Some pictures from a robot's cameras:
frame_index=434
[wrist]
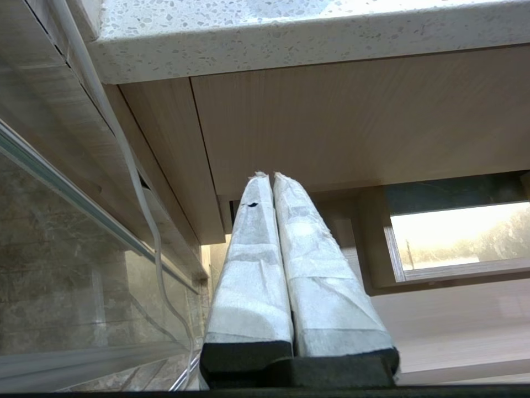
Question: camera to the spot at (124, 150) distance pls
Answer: 25.8 cm

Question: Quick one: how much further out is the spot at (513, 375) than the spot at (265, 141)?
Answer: 28.5 cm

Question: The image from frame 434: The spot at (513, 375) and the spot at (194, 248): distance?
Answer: 62.8 cm

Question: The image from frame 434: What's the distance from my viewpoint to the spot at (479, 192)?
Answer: 85.8 cm

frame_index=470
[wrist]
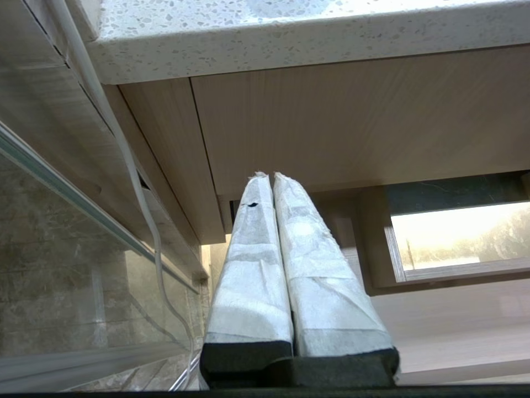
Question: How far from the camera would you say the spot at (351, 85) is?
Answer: 31.3 cm

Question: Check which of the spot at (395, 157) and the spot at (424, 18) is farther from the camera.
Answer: The spot at (395, 157)

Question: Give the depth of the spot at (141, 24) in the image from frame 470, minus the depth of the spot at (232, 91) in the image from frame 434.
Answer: -8.5 cm

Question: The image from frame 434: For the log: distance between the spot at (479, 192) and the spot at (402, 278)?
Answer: 38.0 cm

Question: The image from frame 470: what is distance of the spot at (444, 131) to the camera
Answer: 42.4 cm

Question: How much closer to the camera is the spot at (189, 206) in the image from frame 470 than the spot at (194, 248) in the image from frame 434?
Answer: 11.8 cm

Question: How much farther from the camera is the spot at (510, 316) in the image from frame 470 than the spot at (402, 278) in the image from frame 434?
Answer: 9.9 cm

